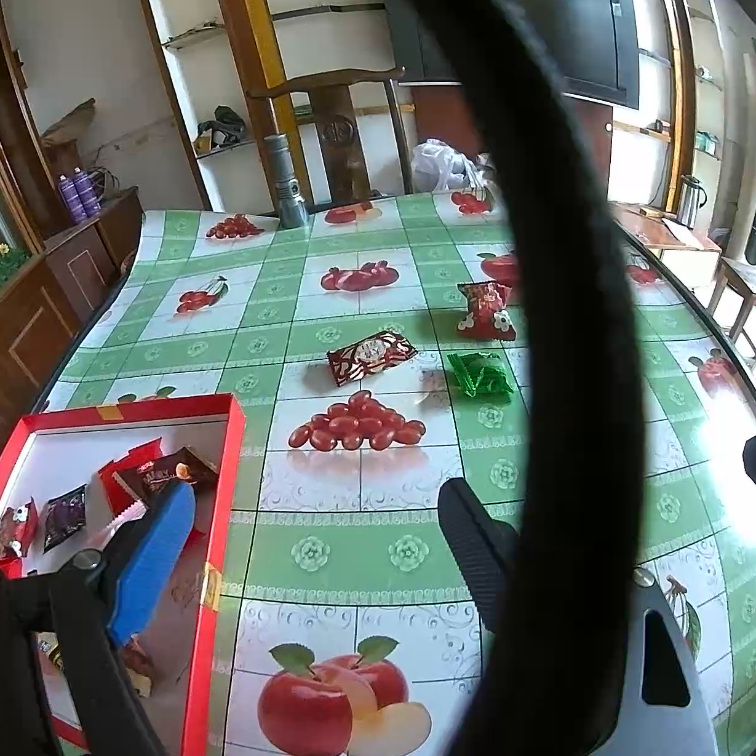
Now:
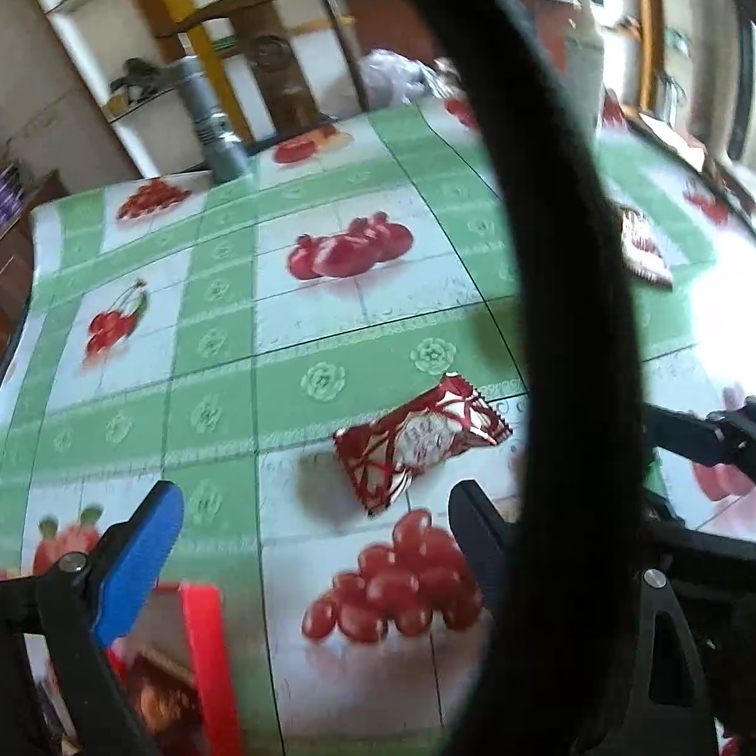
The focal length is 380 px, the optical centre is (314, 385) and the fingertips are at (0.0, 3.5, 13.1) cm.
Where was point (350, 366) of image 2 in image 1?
[345, 330]
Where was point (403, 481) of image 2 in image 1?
[358, 369]
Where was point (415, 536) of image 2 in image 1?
[361, 401]
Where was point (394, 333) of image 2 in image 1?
[372, 318]
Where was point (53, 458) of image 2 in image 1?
[141, 363]
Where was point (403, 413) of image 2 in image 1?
[363, 340]
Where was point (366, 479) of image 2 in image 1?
[340, 369]
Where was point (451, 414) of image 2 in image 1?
[386, 340]
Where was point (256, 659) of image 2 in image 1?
[257, 456]
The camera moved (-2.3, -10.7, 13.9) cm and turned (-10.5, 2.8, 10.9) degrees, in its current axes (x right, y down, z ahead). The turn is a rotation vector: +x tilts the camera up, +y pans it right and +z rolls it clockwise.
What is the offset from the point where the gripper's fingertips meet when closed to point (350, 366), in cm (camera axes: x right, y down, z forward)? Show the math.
In image 1: (345, 330)
Lens distortion: small
With the camera's turn undone = (345, 330) rotated by (10.5, -2.8, -10.9) degrees = (309, 253)
Disparity in y = 253 - 366 = -113 px
Pixels from centre = 253 - 385 = -132 px
Depth = (focal length · move down - pixels from centre · move ahead) / disparity = (380 · (-10.7) - (-132) · 13.9) / (-113) = (-4066 - (-1834.8)) / (-113) = -2231.2 / (-113) = 19.7 cm
Right of the camera = (x - centre x) · depth / focal length = (350 - 314) · 19.7 / 380 = 1.9 cm
Down from the camera = (y - centre y) · depth / focal length = (366 - 385) · 19.7 / 380 = -1.0 cm
From the fingertips = (right, down, depth) - fingertips = (1.9, -1.0, 19.7) - (0.0, 3.5, 13.1) = (1.9, -4.5, 6.6) cm
Is that point where the fingertips would close? no
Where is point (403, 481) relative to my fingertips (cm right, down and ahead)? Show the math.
In image 1: (358, 369)
Lens distortion: small
With the camera's turn undone = (358, 369) rotated by (10.5, -2.8, -10.9) degrees = (330, 292)
Disparity in y = 292 - 481 = -189 px
Pixels from centre = 292 - 385 = -93 px
Depth = (focal length · move down - pixels from centre · move ahead) / disparity = (380 · (-10.7) - (-93) · 13.9) / (-189) = (-4066 - (-1292.7)) / (-189) = -2773.3 / (-189) = 14.7 cm
Right of the camera ≈ 3.6 cm
Down from the camera ≈ 3.9 cm
From the fingertips = (right, down, depth) - fingertips = (3.6, 3.9, 14.7) - (0.0, 3.5, 13.1) = (3.6, 0.4, 1.6) cm
Is that point where the fingertips would close? maybe
